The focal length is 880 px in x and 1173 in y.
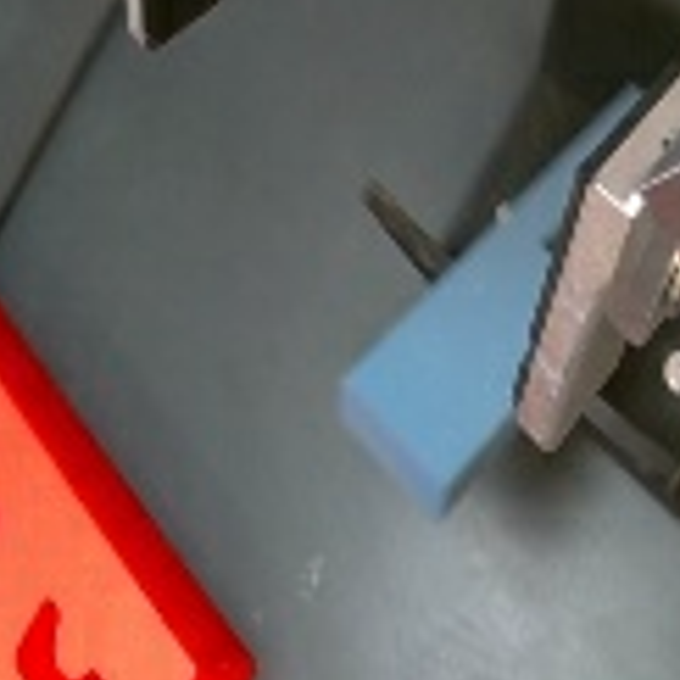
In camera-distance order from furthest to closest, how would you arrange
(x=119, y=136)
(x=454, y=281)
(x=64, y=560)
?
(x=119, y=136), (x=64, y=560), (x=454, y=281)

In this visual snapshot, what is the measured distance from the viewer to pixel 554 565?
32.6 cm

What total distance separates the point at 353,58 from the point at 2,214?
7.98 inches

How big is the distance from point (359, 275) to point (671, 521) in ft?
0.47

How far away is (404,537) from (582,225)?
244 millimetres

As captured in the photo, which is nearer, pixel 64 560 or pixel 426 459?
pixel 426 459

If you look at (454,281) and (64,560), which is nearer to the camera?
(454,281)

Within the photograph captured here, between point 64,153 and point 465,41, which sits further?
point 64,153

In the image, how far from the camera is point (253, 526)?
37.4 cm

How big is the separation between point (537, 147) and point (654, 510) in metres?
0.11

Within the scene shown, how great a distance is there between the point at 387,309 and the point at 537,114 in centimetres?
8.4

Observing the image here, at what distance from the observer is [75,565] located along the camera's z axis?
34.6 cm

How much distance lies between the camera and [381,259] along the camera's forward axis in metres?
0.37

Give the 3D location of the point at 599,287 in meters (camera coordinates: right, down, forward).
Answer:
(0.034, -0.005, 0.118)

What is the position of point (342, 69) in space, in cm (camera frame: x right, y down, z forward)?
(0.1, -9.2, 39.7)

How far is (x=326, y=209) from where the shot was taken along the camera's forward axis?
0.39m

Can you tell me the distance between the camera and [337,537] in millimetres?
360

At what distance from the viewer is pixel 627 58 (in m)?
0.33

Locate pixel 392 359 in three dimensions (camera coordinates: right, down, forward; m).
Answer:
(0.015, 0.004, 0.257)

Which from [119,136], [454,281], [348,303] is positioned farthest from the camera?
[119,136]

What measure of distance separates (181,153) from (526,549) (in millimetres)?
216

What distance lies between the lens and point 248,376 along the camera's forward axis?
38.8cm

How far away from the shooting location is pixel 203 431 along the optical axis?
39.2cm
